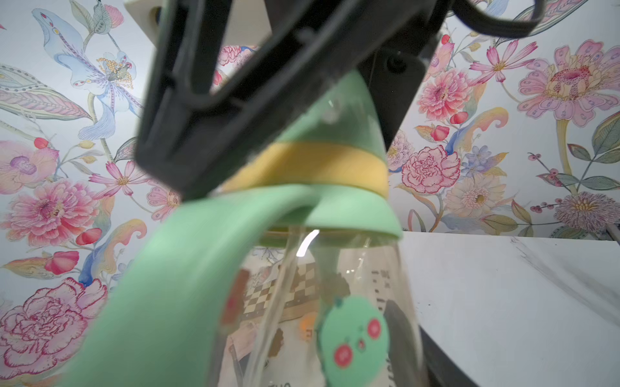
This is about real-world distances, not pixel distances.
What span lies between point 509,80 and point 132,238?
2.955 ft

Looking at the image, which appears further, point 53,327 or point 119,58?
point 119,58

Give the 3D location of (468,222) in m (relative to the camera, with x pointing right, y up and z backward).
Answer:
(0.451, -0.088, -0.604)

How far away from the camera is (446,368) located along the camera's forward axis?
60 mm

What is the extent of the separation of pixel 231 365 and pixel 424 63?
0.415ft

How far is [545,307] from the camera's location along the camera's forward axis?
0.325 metres

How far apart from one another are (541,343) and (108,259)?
74.6 cm

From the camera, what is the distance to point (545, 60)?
43.7cm

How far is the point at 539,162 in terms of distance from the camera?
483 mm

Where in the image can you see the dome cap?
[335, 114]

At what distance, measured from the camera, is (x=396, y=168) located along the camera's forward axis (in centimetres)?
69.1

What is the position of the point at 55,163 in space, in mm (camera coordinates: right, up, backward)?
(-480, 45, -411)

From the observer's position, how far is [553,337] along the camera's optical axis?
285 millimetres

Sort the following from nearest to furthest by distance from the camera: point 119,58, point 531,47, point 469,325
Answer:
point 469,325 < point 531,47 < point 119,58

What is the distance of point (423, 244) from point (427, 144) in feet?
0.859

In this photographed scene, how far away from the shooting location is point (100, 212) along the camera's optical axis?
1.485 ft

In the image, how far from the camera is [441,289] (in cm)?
41.0

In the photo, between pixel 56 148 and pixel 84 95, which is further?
pixel 84 95

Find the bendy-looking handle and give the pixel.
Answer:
(167, 285)
